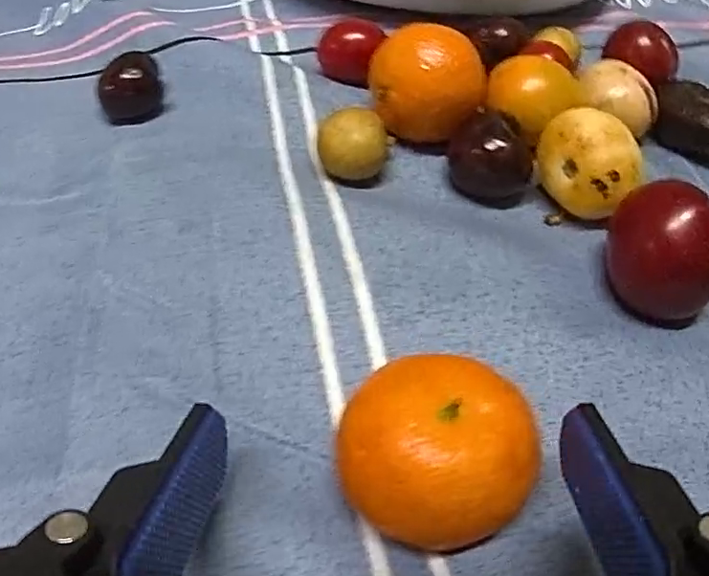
Operator: How far away from the viewer does the surface at column 498, row 276 sit, in centimeters?
Robot: The surface at column 498, row 276 sits about 17.6 centimeters away.
Operator: Measured from the camera, is the surface at column 619, row 536 farther than the round orange mandarin located at column 437, row 451?
Robot: nope
Operator: What's the distance to the surface at column 270, row 247 from the camera position, in centimeters?
Robot: The camera is 18.4 centimeters from the surface at column 270, row 247.
